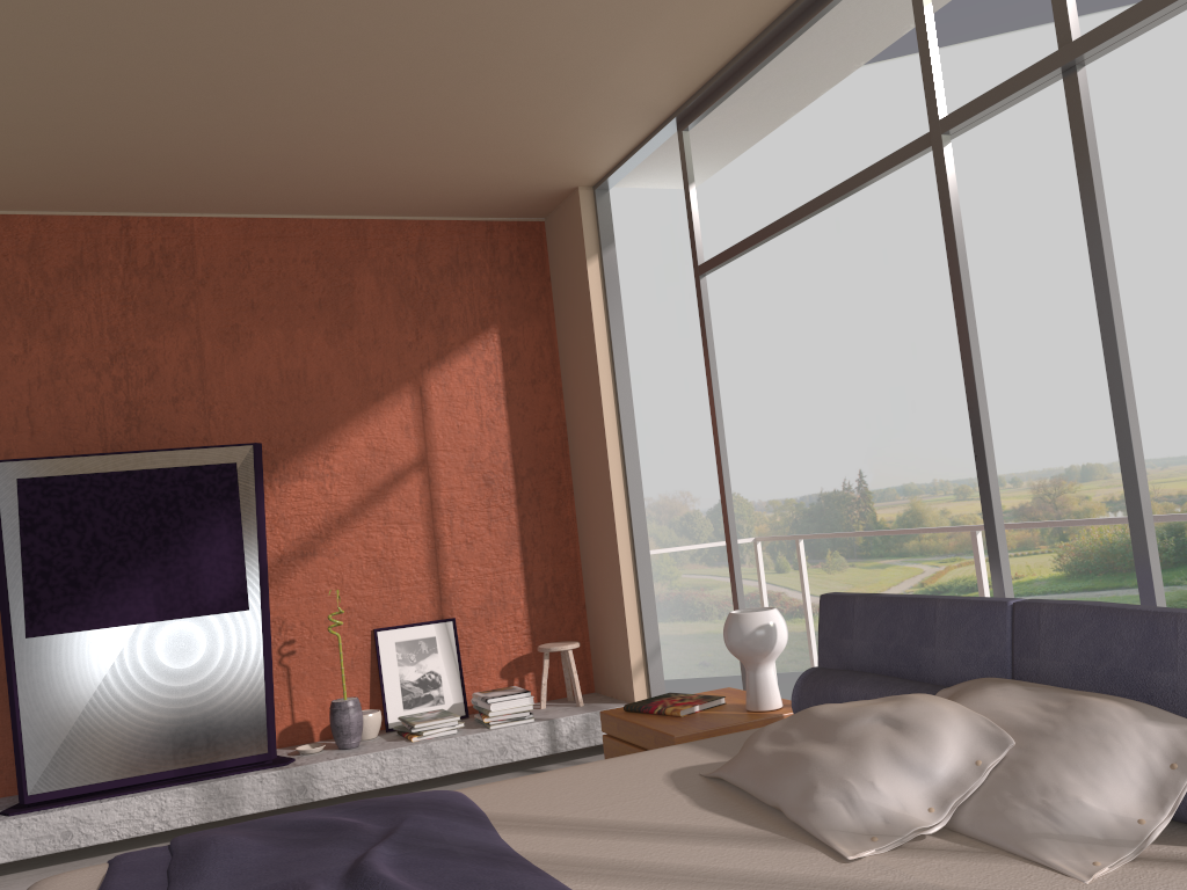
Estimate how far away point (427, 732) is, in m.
5.370
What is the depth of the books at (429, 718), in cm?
537.4
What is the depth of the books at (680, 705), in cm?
375.8
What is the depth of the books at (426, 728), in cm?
536.9
